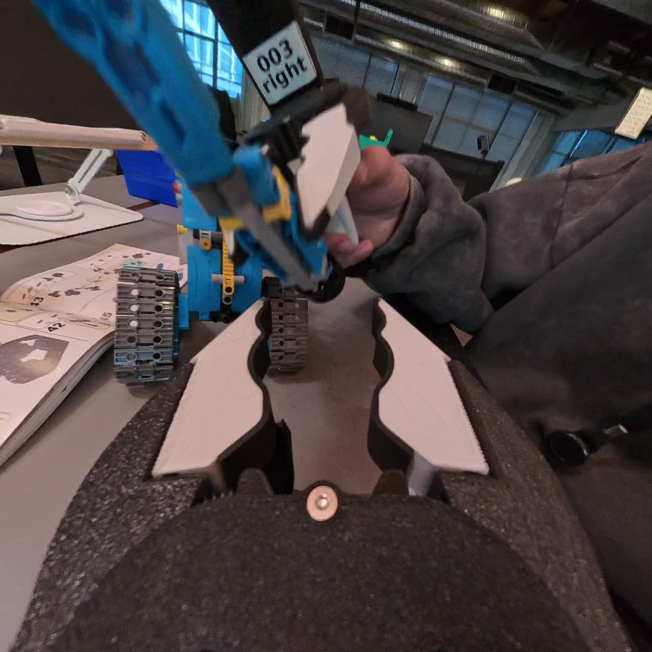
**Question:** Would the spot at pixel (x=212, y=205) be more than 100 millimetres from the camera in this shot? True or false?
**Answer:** False.

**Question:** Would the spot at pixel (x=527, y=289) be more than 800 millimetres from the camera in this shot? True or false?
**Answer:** False.

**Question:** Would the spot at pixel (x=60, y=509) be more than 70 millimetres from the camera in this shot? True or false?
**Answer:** True.

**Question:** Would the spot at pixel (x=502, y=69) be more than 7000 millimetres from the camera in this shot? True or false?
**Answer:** False.

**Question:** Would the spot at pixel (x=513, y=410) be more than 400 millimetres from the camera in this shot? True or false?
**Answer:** False.

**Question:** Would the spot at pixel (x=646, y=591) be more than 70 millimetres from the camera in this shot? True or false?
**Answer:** True.

